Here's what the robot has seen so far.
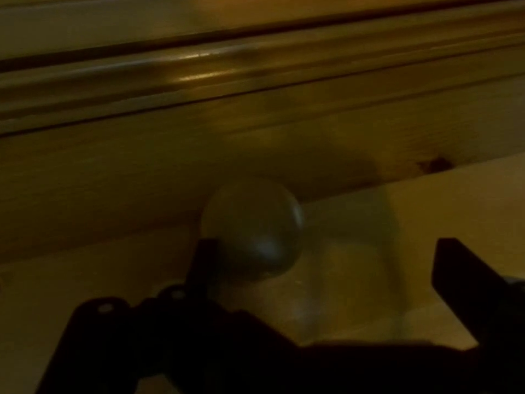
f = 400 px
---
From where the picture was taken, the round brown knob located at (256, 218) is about 16.4 centimeters away.
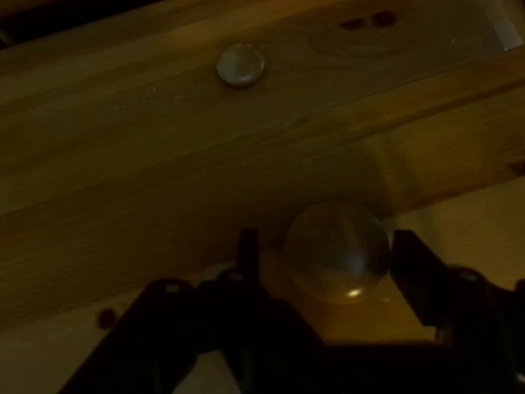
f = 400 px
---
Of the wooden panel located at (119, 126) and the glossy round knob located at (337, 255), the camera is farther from the wooden panel.
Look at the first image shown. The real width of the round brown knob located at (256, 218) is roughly 4.2 centimeters.
